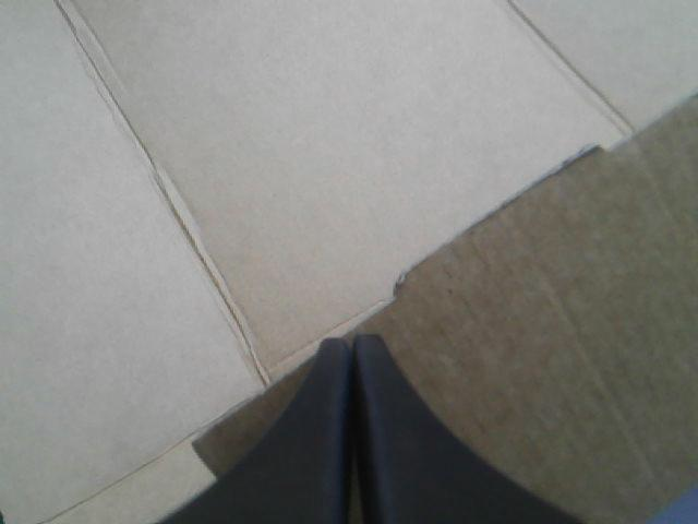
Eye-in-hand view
<question>Depth to the point at [340, 28], please.</question>
<answer>I'd say 9.7 in.</answer>
<question>Can you measure the point at [341, 343] to the main panel at [349, 142]?</question>
<answer>Just about 5.4 in.</answer>
<question>Depth to the point at [129, 149], please.</question>
<answer>Roughly 9.6 in from the viewpoint.</answer>
<question>Estimate how far the point at [152, 501] lies from the point at [189, 217] in the physical scene.</question>
<answer>Around 4.4 in.</answer>
<question>Camera distance of the point at [364, 310]?</question>
<answer>Roughly 8.6 in.</answer>
<question>How far is the main panel at [349, 142] from where the picture was taken?</question>
<answer>Depth: 9.2 in.</answer>
